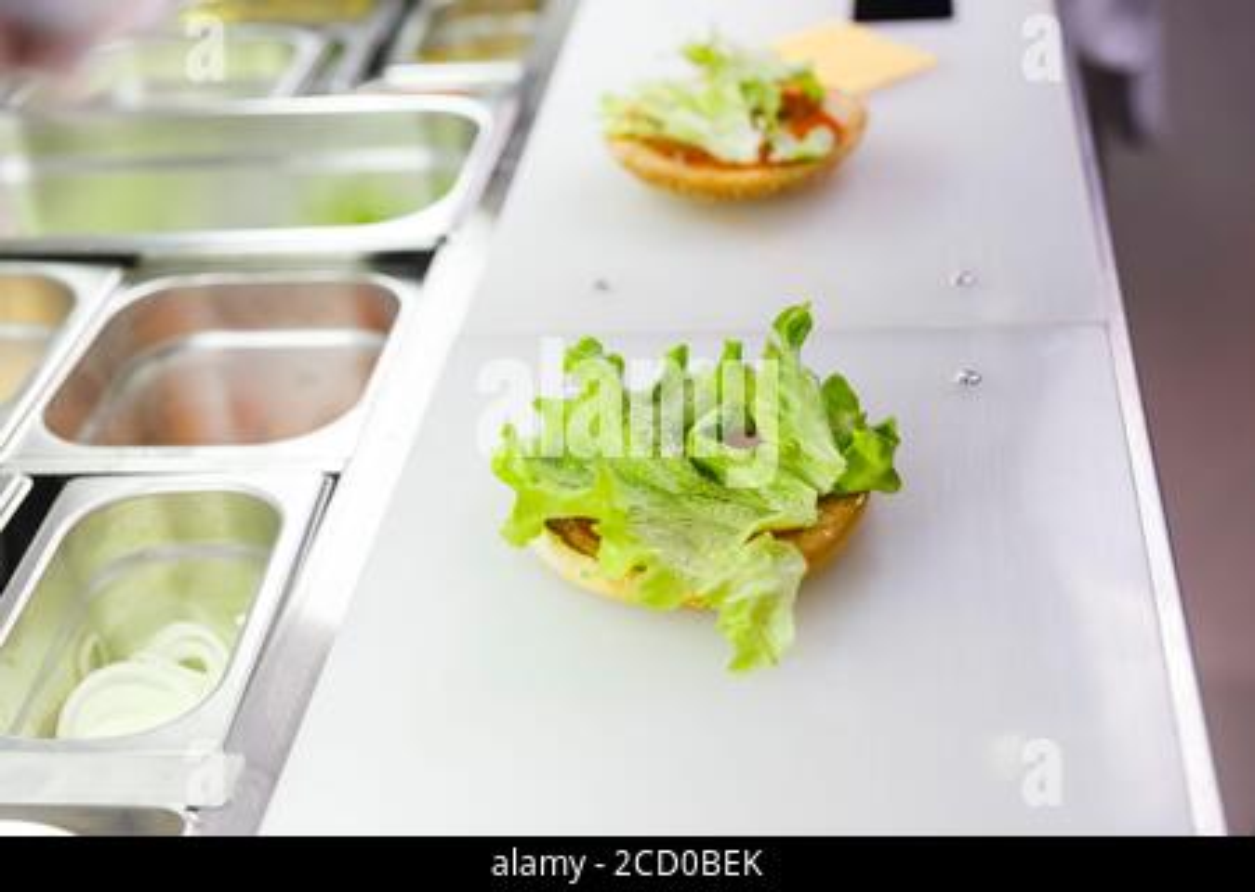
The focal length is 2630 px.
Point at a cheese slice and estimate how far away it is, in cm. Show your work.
Location: (854, 57)
Edges: (776, 45), (930, 68)
Size in pixels = √((930 - 776)² + (68 - 45)²) = 156 px
Physical size ≈ 7.3 cm
Distance = focal length × physical size / size in pixels = 2630 × 7.3 / 156 = 123.1 cm
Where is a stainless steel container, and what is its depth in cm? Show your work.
Location: (221, 374)
Edges: (20, 436), (416, 299)
Size in pixels = √((416 - 20)² + (436 - 299)²) = 419 px
Physical size ≈ 18.2 cm
Distance = focal length × physical size / size in pixels = 2630 × 18.2 / 419 = 114.2 cm
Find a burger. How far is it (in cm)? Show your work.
Location: (698, 483)
Edges: (508, 486), (896, 478)
Size in pixels = √((896 - 508)² + (486 - 478)²) = 388 px
Physical size ≈ 12.6 cm
Distance = focal length × physical size / size in pixels = 2630 × 12.6 / 388 = 85.4 cm
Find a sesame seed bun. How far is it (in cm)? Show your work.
Location: (589, 578)
Edges: (545, 561), (857, 522)
Size in pixels = √((857 - 545)² + (561 - 522)²) = 314 px
Physical size ≈ 10.3 cm
Distance = focal length × physical size / size in pixels = 2630 × 10.3 / 314 = 86.3 cm
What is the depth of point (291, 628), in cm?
88.2
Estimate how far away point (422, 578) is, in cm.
89.8
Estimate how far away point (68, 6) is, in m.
1.472
